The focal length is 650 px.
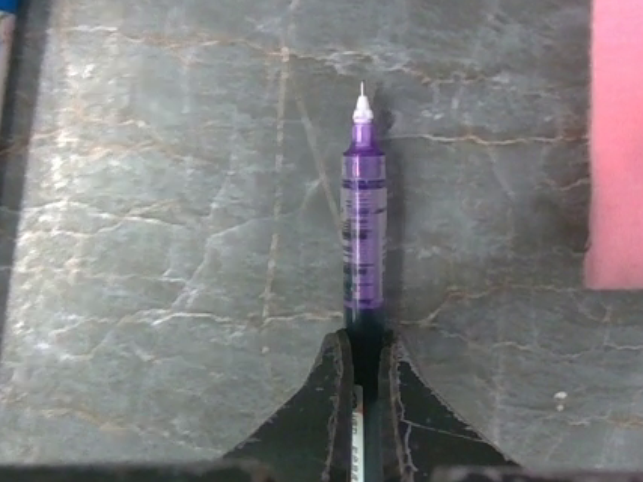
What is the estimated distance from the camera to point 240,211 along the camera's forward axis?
5.88 inches

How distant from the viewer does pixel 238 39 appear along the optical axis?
5.58 inches

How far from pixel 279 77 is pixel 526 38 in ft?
0.173

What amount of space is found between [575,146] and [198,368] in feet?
0.332

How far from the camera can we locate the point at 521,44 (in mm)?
135

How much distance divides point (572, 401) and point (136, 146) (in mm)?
117

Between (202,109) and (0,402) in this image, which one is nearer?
(202,109)

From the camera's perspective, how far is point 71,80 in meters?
0.147

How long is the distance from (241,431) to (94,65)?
91mm

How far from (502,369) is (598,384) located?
23 mm

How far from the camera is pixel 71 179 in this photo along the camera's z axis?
0.152 meters

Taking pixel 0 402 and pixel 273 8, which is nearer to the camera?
pixel 273 8

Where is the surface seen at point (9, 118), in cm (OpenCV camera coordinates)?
(-6.8, -2.7, 15.1)

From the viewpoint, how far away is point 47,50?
0.481 ft

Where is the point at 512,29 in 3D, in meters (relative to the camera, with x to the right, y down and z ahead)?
(0.040, -0.044, 0.135)

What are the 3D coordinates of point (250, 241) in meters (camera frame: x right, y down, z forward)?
(-0.016, 0.000, 0.151)

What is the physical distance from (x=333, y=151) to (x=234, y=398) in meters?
0.064

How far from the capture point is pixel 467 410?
0.153 m

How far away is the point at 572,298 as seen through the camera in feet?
0.476

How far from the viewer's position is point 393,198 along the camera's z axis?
0.145 meters

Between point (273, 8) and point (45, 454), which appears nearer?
point (273, 8)
